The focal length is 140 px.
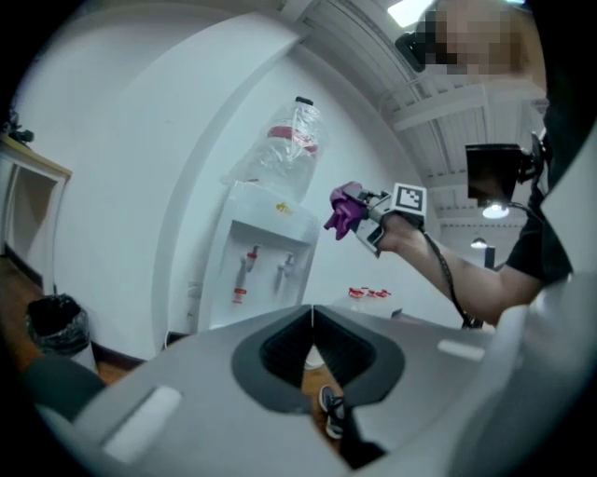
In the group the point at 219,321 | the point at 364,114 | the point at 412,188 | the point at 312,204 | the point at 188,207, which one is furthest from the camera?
the point at 364,114

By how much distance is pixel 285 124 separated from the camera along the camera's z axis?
0.414 m

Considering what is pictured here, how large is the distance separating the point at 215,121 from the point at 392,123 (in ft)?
7.509

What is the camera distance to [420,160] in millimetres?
2080

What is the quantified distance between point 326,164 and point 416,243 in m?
0.974

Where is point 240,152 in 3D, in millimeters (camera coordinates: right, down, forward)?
(-356, -456, 661)

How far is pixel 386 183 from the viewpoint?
4.997 feet

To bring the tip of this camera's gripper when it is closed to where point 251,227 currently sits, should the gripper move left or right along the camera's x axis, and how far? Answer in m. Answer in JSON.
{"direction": "left", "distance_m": 0.140}

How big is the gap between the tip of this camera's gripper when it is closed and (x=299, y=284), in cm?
32.3

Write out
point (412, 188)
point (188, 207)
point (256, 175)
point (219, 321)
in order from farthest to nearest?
point (188, 207) → point (256, 175) → point (219, 321) → point (412, 188)

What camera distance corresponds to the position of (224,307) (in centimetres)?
30.6

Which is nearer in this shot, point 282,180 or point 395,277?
point 282,180

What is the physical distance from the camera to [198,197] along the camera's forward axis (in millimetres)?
562

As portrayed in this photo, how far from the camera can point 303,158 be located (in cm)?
43.6

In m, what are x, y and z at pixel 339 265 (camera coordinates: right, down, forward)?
(0.264, 0.233, 1.060)

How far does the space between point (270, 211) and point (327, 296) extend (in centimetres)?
87.4

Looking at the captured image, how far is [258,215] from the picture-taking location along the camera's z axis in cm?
33.2

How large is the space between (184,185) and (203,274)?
16.03 inches

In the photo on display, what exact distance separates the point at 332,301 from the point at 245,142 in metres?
1.234

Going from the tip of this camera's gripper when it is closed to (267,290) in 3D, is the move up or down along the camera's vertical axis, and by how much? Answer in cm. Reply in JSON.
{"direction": "down", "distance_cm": 10.5}

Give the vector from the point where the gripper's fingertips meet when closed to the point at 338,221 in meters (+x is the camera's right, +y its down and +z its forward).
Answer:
(0.073, -0.088, 0.226)

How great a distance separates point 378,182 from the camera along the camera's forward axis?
140.8 centimetres

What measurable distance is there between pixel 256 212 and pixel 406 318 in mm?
2599

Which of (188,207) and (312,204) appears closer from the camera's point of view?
(188,207)

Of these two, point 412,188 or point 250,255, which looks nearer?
point 412,188

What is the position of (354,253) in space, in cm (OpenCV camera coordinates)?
(43.0, 16.2, 116.7)

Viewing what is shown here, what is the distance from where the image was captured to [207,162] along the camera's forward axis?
0.573m
